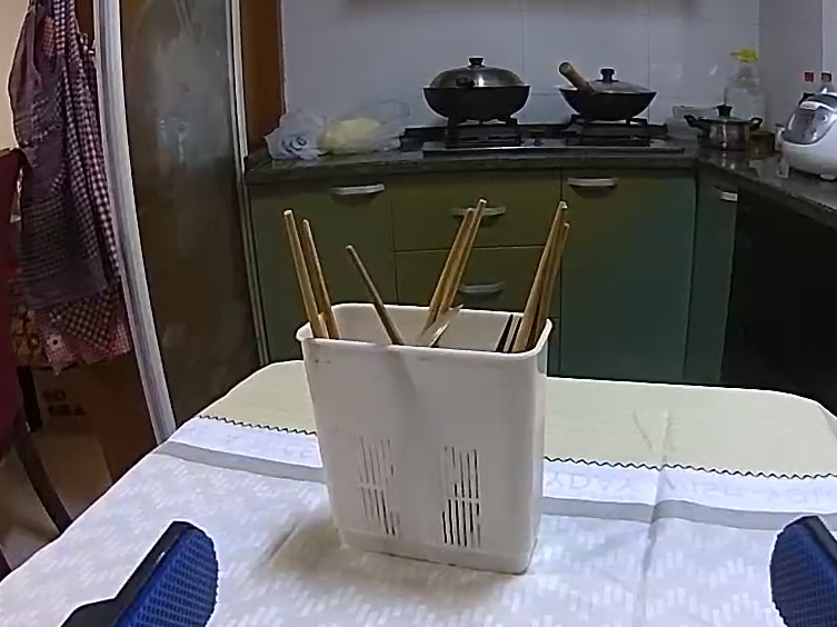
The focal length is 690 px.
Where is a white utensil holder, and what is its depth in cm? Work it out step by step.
Position in the image: (426, 434)
Opposite edges: (317, 431), (542, 443)
Apparent size = √((542 − 317)² + (443 − 431)²) = 225 px
True size ≈ 13.8 cm
Depth = focal length × true size ÷ apparent size = 690 × 13.8 ÷ 225 = 42.3 cm
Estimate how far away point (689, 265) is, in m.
1.96
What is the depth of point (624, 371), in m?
2.10
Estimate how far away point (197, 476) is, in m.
0.53
